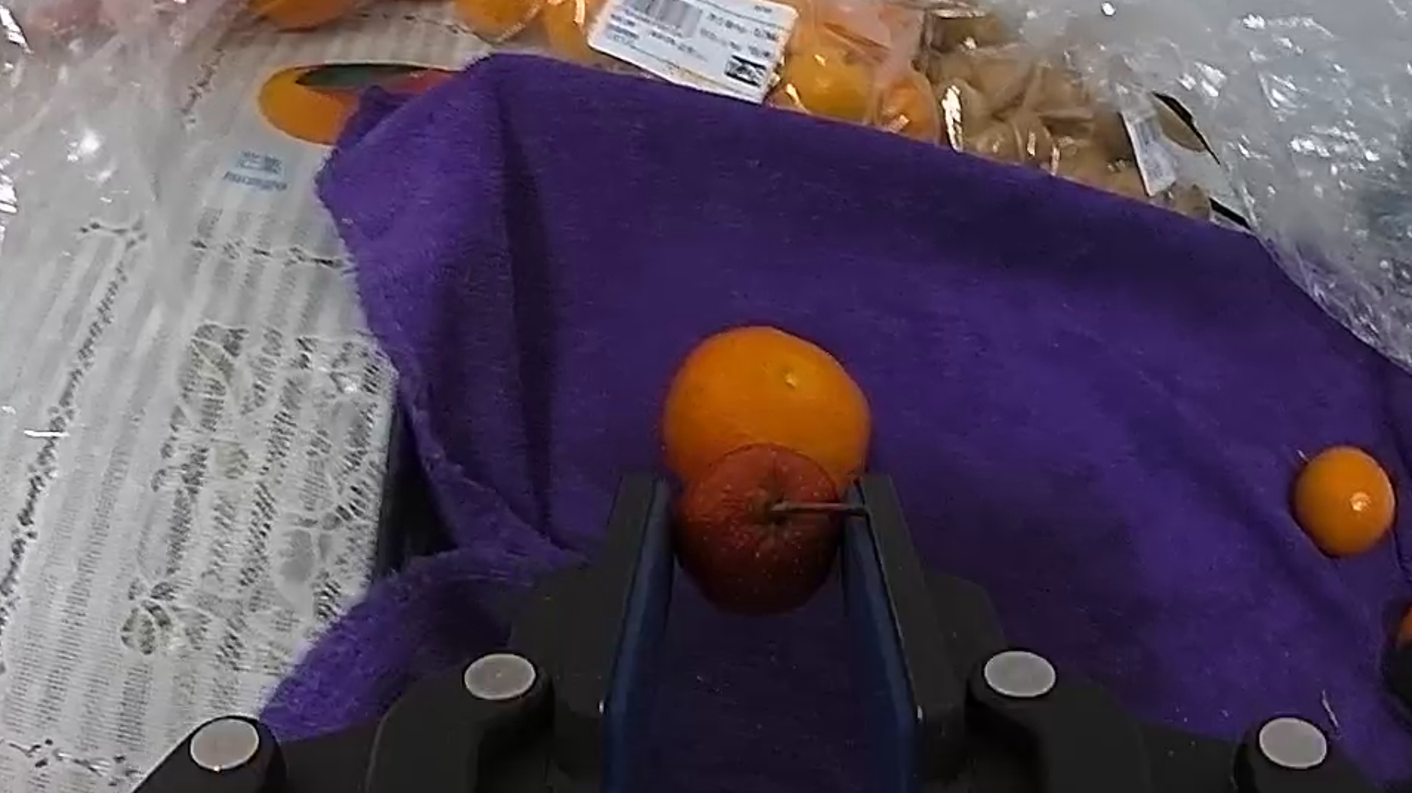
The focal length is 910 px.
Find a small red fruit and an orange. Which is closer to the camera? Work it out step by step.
Small red fruit: pixel (764, 509), depth ≈ 11.2 cm
Orange: pixel (755, 382), depth ≈ 16.9 cm
Depths: 11.2 < 16.9
Closer: small red fruit
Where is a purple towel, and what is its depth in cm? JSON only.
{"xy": [1101, 389], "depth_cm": 24.9}
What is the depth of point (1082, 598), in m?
0.191
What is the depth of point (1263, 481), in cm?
23.6
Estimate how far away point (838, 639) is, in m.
0.164
